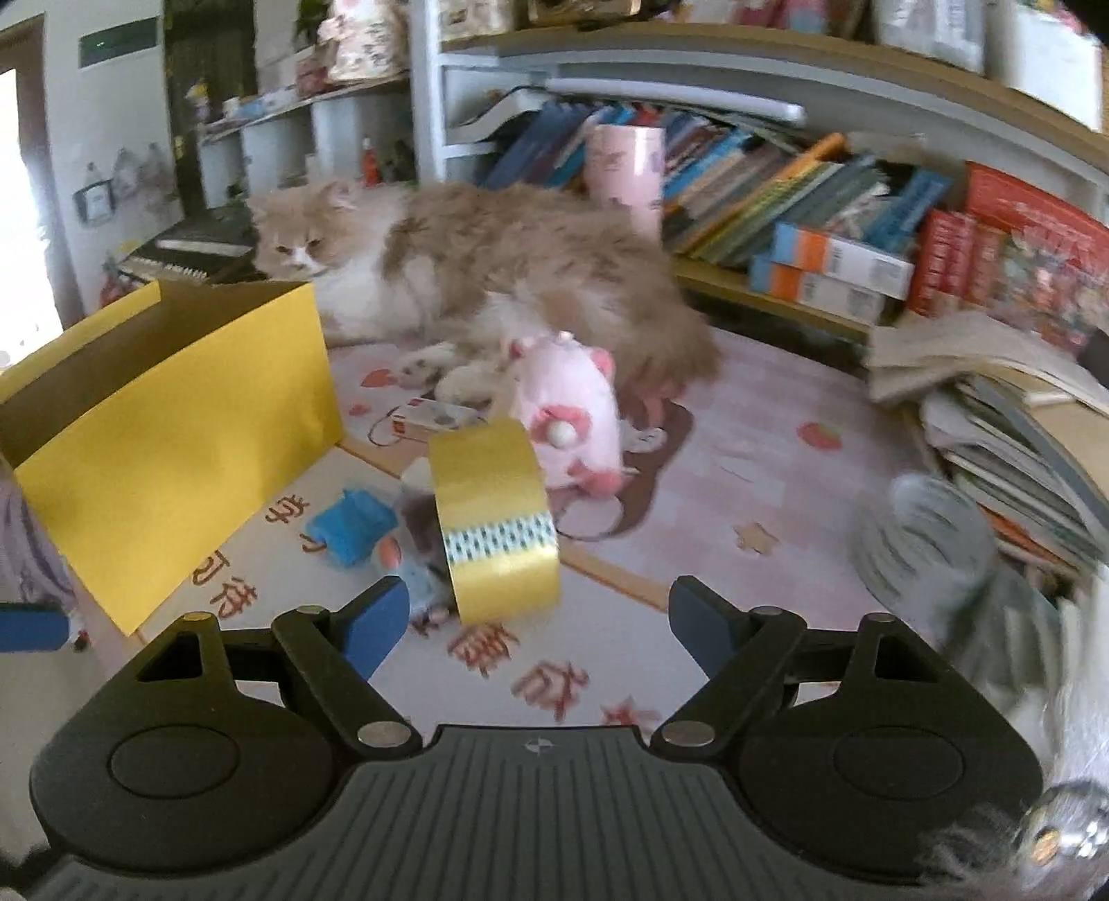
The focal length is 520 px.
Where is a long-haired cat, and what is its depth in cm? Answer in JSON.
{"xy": [464, 267], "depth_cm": 43.8}
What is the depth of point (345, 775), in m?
0.05
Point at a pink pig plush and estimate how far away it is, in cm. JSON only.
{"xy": [556, 389], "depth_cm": 23.8}
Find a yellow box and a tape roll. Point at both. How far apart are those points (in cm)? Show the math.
Yellow box: at (152, 427), depth ~ 21.1 cm
Tape roll: at (486, 477), depth ~ 20.0 cm
Difference in the image plane ~ 17.8 cm
Depth difference = 21.1 - 20.0 = 1.1 cm
Straight-line distance = sqrt(difference in the image plane**2 + depth difference**2) = sqrt(17.8**2 + 1.1**2) = 17.8 cm
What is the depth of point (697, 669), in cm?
21.4
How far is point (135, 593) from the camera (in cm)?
21.5
